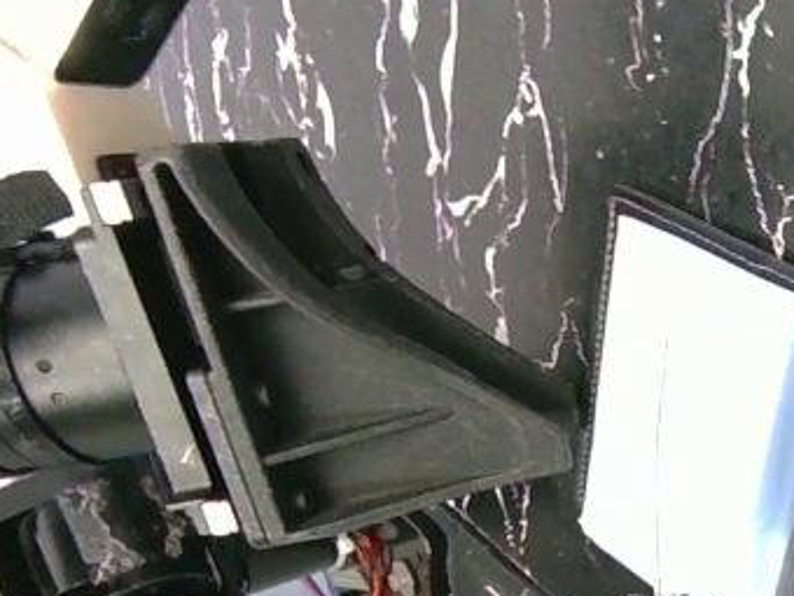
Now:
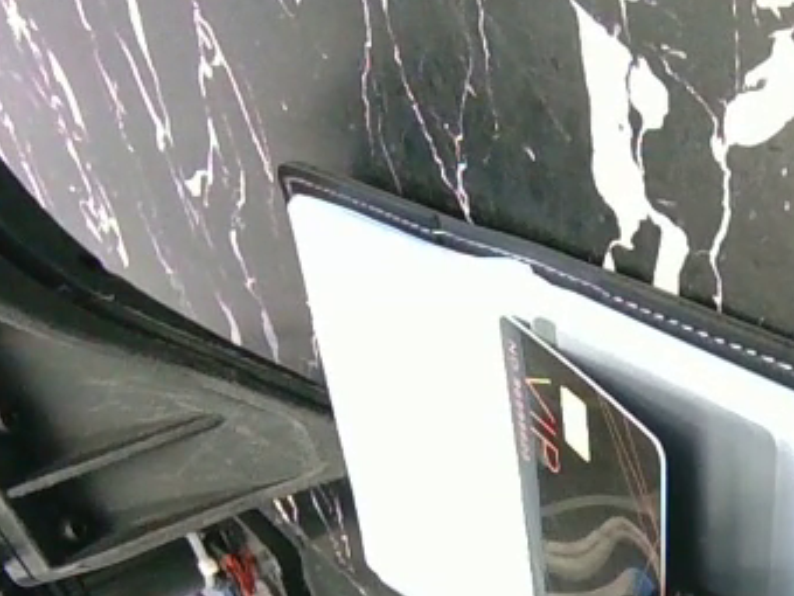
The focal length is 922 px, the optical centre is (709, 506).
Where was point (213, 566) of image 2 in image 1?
[350, 546]
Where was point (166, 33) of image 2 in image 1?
[481, 85]
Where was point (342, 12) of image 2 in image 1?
[695, 93]
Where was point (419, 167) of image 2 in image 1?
[739, 215]
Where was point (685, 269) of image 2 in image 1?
out of view
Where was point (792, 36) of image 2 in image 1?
out of view
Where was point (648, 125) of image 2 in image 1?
out of view
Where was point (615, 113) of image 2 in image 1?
out of view
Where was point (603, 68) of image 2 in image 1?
out of view
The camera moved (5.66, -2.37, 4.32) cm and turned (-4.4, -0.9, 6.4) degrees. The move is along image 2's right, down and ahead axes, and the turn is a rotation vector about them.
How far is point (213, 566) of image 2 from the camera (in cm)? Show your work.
Same point in image 1: (350, 546)
Lens distortion: small
Corrected for the turn = (350, 546) rotated by (4.4, 0.9, -6.4) degrees = (370, 514)
Parallax in x = 370 - 213 = 157 px
Pixels from centre = 370 - 709 = -339 px
Depth = (focal length * move right - pixels from centre * move ahead) / parallax = (922 * 5.66 - (-339) * 4.32) / 157 = (5218.52 - (-1464.48)) / 157 = 6683 / 157 = 42.6 cm
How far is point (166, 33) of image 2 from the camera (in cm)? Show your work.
Same point in image 1: (481, 85)
Lens distortion: small
Corrected for the turn = (481, 85) rotated by (4.4, 0.9, -6.4) degrees = (437, 27)
Parallax in x = 437 - 166 = 271 px
Pixels from centre = 437 - 709 = -272 px
Depth = (focal length * move right - pixels from centre * move ahead) / parallax = (922 * 5.66 - (-272) * 4.32) / 271 = (5218.52 - (-1175.04)) / 271 = 6393.56 / 271 = 23.6 cm
